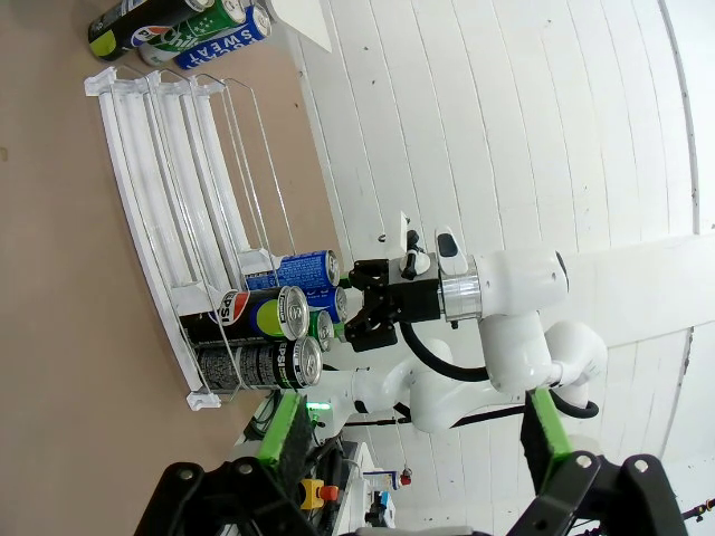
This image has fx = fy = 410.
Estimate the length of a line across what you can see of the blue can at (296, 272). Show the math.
Real size ≈ 13.3 cm
Edges: (245, 280), (338, 266)
Apparent size = √((338 - 245)² + (280 - 266)²) = 94 px
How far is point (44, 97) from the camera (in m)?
0.262
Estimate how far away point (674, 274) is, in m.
1.610
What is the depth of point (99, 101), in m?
0.331
